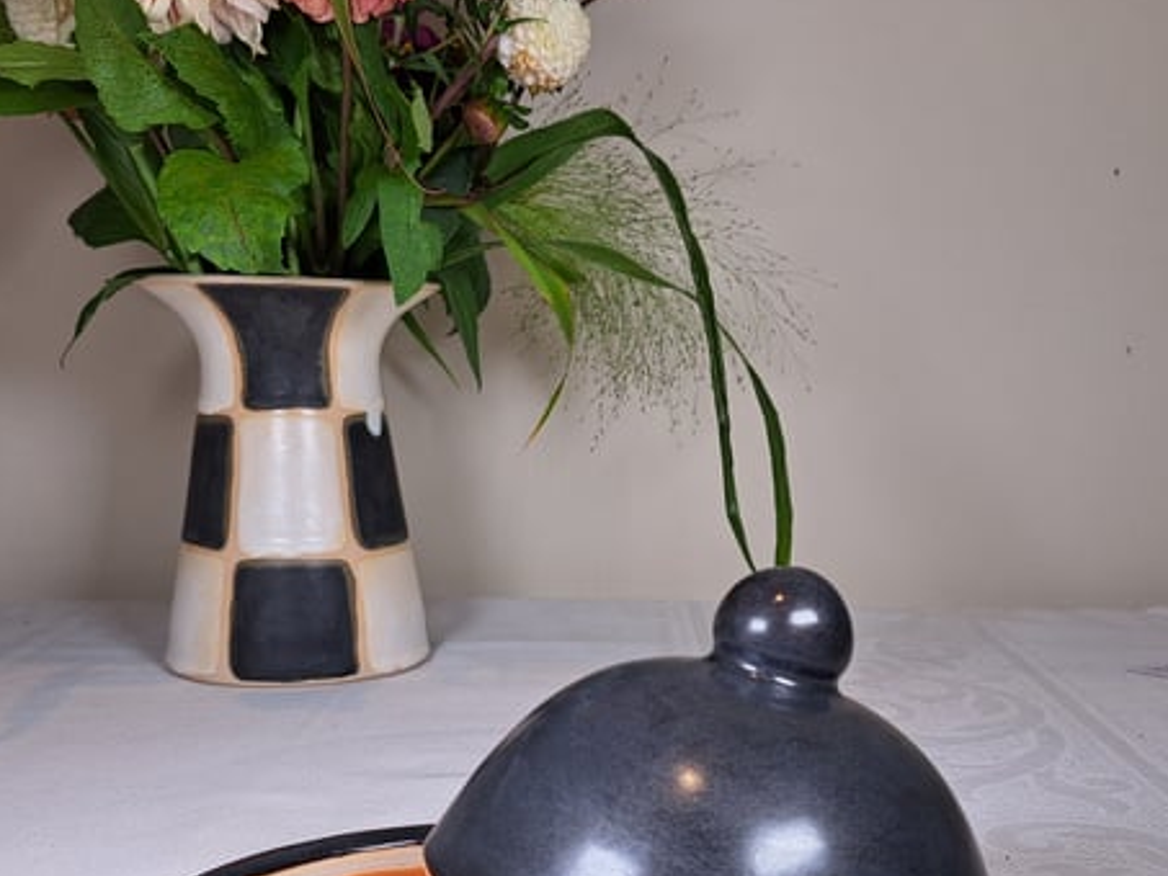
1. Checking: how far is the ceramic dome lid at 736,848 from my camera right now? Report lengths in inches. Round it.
Approximately 25 inches.
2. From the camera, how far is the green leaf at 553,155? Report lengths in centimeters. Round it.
Around 116 centimeters.
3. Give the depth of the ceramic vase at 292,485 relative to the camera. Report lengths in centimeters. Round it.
113 centimeters or so.
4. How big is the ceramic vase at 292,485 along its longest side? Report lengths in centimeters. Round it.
Roughly 18 centimeters.
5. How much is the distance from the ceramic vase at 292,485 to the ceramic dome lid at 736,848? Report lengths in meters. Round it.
Around 0.54 meters, point to point.
